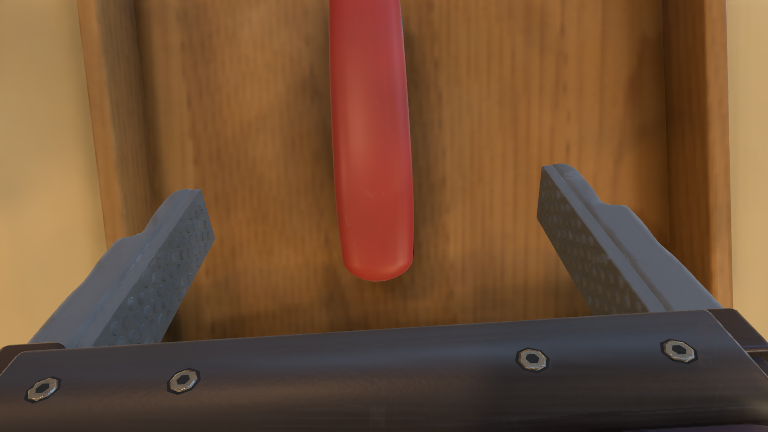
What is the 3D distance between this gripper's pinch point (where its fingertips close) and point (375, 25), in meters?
0.100

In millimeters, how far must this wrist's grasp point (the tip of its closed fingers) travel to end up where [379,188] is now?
52

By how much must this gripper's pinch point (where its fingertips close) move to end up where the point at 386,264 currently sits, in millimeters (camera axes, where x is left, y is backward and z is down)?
(-5, -55, 26)

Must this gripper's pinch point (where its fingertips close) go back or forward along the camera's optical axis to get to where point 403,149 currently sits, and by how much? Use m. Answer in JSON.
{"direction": "forward", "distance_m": 0.053}

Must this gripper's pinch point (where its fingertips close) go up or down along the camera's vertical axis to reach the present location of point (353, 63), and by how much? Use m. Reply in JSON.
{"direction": "up", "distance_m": 0.064}

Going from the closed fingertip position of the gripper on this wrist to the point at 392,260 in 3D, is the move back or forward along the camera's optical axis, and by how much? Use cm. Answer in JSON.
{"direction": "forward", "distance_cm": 5.5}

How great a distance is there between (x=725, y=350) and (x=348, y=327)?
22.8cm

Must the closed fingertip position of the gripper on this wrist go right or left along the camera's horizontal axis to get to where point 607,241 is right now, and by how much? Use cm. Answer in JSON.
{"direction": "right", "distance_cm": 5.8}

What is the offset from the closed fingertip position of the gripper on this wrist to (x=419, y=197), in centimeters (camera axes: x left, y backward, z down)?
(-2.4, -11.1, -0.6)

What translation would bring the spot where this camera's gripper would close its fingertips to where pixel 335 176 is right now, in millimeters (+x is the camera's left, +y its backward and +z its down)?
(18, -57, -14)

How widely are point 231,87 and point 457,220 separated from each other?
0.146m

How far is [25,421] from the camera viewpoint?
0.218 ft

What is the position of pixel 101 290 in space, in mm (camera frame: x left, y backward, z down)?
(65, -112, 17)

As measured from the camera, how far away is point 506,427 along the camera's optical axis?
0.061 metres

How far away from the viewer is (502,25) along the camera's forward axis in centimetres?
26.7

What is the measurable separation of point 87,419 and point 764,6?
358mm

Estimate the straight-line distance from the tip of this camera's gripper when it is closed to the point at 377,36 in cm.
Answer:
9.5

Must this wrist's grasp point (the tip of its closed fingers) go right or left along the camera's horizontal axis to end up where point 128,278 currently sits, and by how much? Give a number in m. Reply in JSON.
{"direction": "left", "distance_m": 0.058}

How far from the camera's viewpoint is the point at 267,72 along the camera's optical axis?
270 mm

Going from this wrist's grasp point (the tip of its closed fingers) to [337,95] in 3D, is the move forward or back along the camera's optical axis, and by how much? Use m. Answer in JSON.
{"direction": "forward", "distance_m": 0.055}
